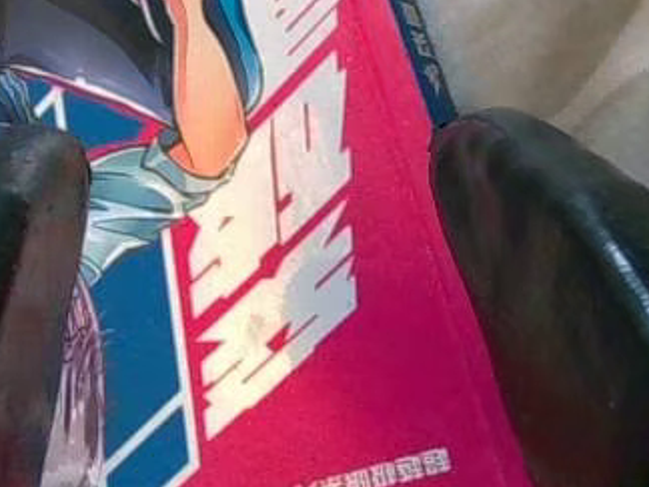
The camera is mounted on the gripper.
the spot at x=297, y=451 camera distance (centimeters) = 11.7
nearer item, the spot at x=323, y=427 vs the spot at x=577, y=309 = spot at x=577, y=309
the spot at x=519, y=445 depth from viewpoint (centimeters) = 10.2
